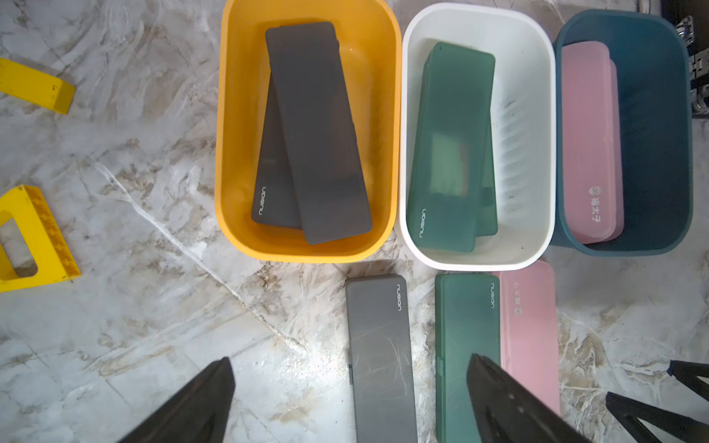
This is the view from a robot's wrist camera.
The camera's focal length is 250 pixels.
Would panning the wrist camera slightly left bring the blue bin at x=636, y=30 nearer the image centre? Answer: no
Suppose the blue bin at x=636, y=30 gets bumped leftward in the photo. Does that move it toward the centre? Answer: yes
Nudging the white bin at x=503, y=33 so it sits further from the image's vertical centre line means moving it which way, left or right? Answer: right
